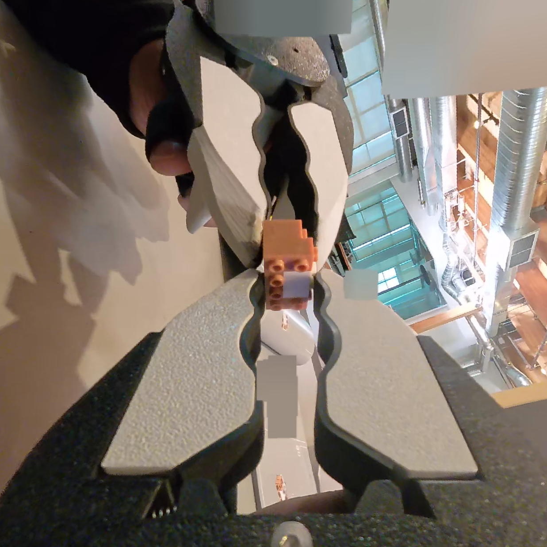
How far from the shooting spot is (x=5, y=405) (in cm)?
12.5

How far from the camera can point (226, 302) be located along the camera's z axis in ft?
0.350

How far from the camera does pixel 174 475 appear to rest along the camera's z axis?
0.199ft

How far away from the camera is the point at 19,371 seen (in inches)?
5.34

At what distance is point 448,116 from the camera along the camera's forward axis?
5.038 m

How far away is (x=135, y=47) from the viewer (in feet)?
0.741

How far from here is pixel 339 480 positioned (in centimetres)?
7.2

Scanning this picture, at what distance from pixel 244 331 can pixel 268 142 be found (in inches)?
4.78

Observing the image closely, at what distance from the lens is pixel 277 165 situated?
0.594ft

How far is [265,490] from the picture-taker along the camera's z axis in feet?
0.828

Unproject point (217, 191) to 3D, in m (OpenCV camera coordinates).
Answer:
(-0.020, -0.030, 0.136)

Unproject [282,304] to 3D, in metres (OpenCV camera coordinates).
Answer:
(0.003, 0.011, 0.126)

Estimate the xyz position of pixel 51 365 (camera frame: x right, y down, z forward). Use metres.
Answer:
(-0.091, 0.038, 0.148)
